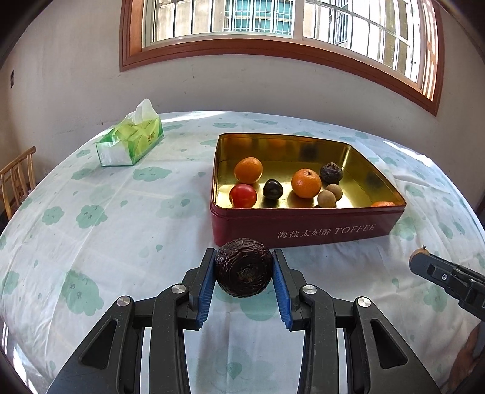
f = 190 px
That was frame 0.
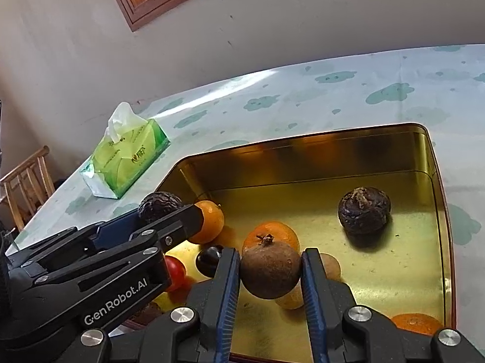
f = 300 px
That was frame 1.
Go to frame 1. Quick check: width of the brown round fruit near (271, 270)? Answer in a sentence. I'd put it at 2.4 centimetres.
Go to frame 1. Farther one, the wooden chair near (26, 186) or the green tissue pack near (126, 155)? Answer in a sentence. It's the wooden chair.
